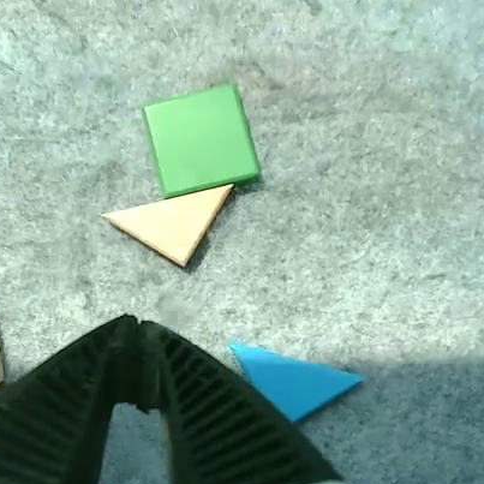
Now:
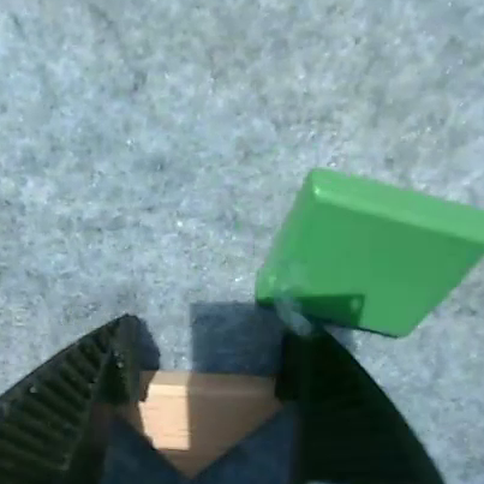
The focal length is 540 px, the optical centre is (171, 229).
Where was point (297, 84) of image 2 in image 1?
[167, 17]
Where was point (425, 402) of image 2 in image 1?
[316, 175]
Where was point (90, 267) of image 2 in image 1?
[88, 155]
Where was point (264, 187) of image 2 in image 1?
[171, 78]
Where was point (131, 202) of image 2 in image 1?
[100, 110]
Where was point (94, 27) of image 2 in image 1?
[53, 22]
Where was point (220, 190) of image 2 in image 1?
[147, 87]
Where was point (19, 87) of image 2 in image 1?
[23, 65]
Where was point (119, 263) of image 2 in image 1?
[104, 148]
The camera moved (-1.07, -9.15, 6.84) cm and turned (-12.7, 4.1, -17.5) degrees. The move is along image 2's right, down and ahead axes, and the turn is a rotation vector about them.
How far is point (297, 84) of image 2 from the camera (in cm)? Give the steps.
Same point in image 1: (167, 17)
Lens distortion: small
With the camera's turn undone = (167, 17) rotated by (12.7, -4.1, 17.5) degrees = (217, -131)
Disparity in y = -131 - 84 = -215 px
Pixels from centre = -131 - 229 = -360 px
Depth = (focal length * move down - pixels from centre * move ahead) / disparity = (540 * (-9.15) - (-360) * 6.84) / (-215) = (-4941 - (-2462.4)) / (-215) = -2478.6 / (-215) = 11.5 cm
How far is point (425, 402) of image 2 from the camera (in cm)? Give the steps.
Same point in image 1: (316, 175)
Lens distortion: small
With the camera's turn undone = (316, 175) rotated by (12.7, -4.1, 17.5) degrees = (309, 96)
Disparity in y = 96 - 402 = -306 px
Pixels from centre = 96 - 229 = -133 px
Depth = (focal length * move down - pixels from centre * move ahead) / disparity = (540 * (-9.15) - (-133) * 6.84) / (-306) = (-4941 - (-909.72)) / (-306) = -4031.28 / (-306) = 13.2 cm
